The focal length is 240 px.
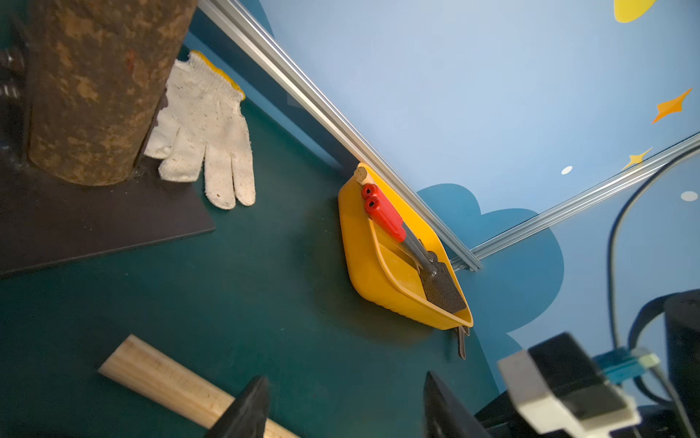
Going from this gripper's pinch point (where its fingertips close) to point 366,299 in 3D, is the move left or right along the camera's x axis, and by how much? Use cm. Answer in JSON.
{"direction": "right", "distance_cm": 3.1}

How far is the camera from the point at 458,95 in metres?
0.45

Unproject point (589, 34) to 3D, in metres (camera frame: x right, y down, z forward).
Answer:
(0.394, -0.307, 0.396)

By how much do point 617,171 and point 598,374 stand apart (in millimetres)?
814

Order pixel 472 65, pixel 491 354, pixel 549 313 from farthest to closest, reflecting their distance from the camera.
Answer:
pixel 491 354, pixel 549 313, pixel 472 65

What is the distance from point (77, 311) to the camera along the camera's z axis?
0.14m

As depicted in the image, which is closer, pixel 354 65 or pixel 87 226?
pixel 87 226

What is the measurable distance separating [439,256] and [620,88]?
1.478 feet

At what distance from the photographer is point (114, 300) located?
0.499ft

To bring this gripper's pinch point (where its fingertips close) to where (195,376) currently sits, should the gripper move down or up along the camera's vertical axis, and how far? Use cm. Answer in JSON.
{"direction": "down", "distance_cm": 2.8}

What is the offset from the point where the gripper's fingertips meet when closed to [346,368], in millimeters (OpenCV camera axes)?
(1, 85, 177)

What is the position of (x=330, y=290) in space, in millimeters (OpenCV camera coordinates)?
(-19, 63, 311)

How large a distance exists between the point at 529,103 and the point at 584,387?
0.53 metres

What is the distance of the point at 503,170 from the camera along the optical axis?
59.3cm

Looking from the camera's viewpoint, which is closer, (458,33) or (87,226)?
(87,226)

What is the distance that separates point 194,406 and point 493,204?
2.494ft

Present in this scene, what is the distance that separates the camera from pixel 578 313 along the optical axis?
64.1 cm

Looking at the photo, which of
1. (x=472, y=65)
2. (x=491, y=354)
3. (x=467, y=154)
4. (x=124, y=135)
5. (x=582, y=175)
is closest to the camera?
(x=124, y=135)

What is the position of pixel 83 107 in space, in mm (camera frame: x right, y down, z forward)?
(-135, -63, 126)

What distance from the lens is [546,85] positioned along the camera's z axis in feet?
1.48

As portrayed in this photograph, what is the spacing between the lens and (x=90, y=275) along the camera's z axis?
15.0 centimetres

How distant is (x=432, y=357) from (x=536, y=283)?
0.50 meters

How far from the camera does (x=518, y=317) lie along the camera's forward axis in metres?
0.72

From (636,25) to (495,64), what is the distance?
0.21 m

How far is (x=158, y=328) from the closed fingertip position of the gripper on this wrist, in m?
0.14

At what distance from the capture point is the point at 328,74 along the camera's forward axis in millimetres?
394

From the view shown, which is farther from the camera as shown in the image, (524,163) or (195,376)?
(524,163)
